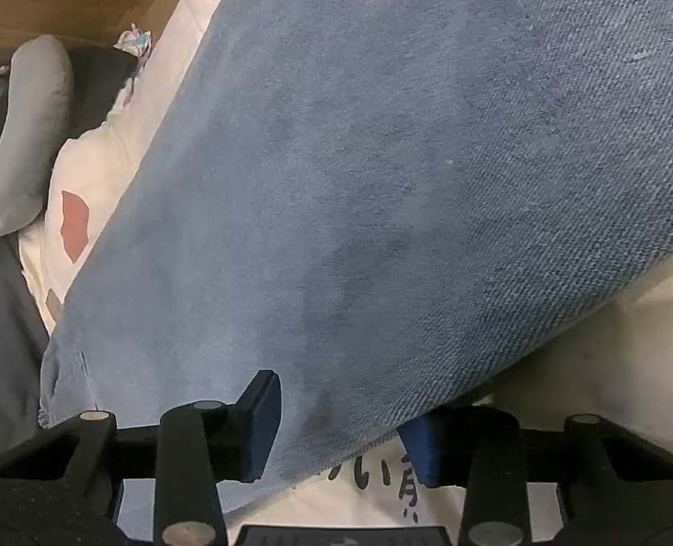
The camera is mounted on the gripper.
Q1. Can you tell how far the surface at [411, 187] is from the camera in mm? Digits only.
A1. 133

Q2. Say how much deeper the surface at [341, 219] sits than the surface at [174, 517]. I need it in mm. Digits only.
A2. 93

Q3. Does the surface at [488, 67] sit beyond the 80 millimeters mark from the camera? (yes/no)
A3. yes

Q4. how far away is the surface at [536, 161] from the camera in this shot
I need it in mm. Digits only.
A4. 105

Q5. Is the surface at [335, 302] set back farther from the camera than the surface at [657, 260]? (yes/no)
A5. yes

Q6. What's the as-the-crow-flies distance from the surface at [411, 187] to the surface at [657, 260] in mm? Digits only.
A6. 66

